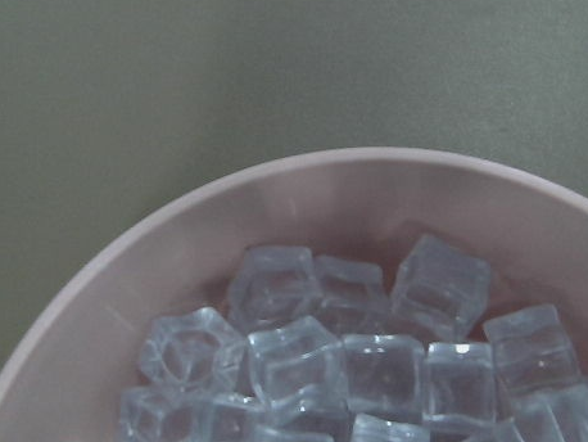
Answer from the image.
- How far from the camera would you say the surface at (158, 419) is? Reply in plain English.
- The range from the camera to the surface at (158, 419) is 176 mm.
- Less than 92 mm between the lens and the surface at (284, 323)?
- No.
- how far past the surface at (376, 175) is the surface at (82, 71), depth-wise
Reply in plain English.
- With the surface at (376, 175) set to zero depth, the surface at (82, 71) sits at 126 mm.
- I'd like to know the distance between the surface at (49, 129) and the surface at (213, 148). Reply in plain English.
- The distance separating the surface at (49, 129) and the surface at (213, 148) is roughly 77 mm.
